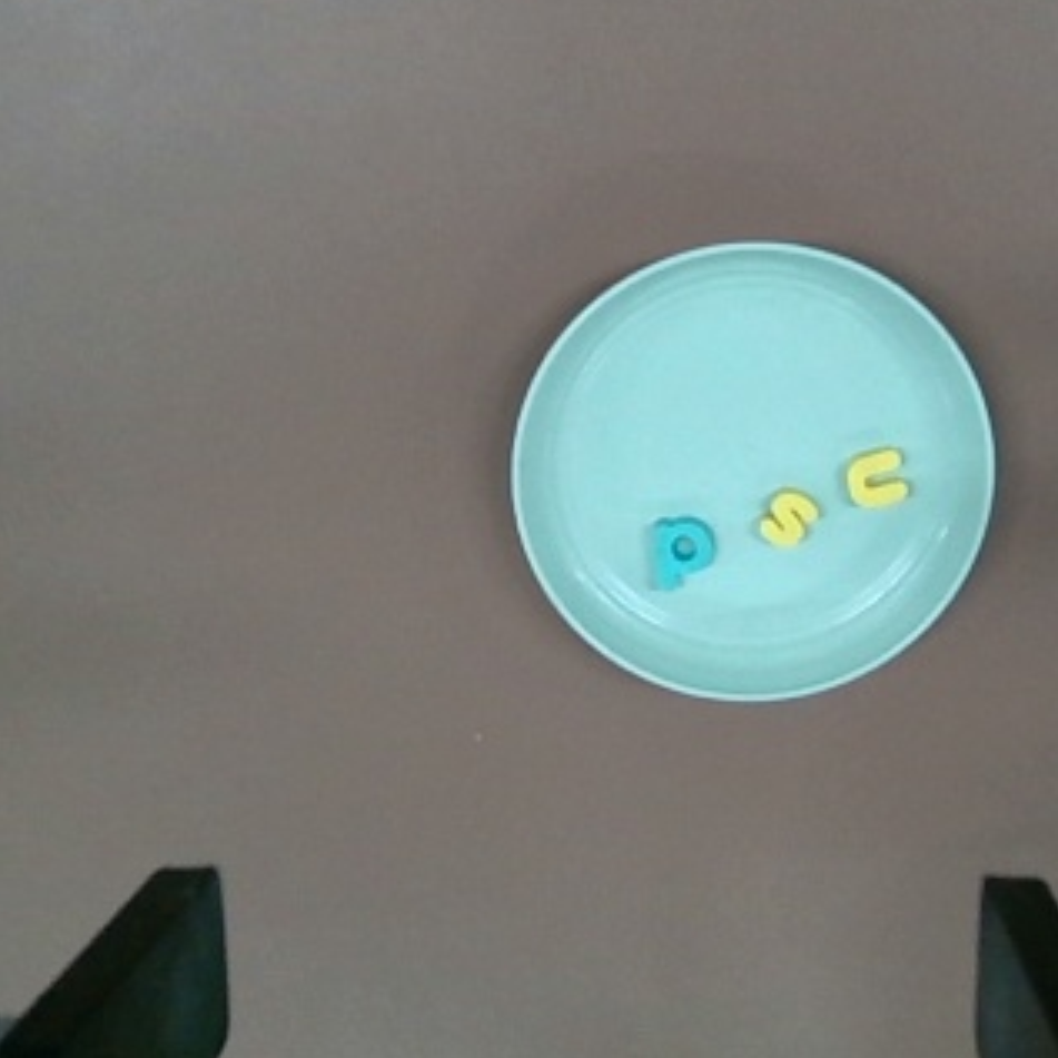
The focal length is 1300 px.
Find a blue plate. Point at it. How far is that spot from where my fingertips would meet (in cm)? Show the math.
Where the fingertips would meet: pixel (613, 906), depth ≈ 16.4 cm
Blue plate: pixel (732, 378), depth ≈ 54.2 cm
Ahead = object depth − fingertip depth = 54.2 − 16.4 = 37.8 cm
Right of the fingertips ≈ 2.5 cm
Down from the fingertips ≈ -8.4 cm
Straight-line distance = √(ahead² + right² + down²) = √(37.8² + 2.5² + (-8.4)²) = 38.8 cm
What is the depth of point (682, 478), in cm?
55.4
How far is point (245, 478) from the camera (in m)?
0.558
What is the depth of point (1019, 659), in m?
0.582
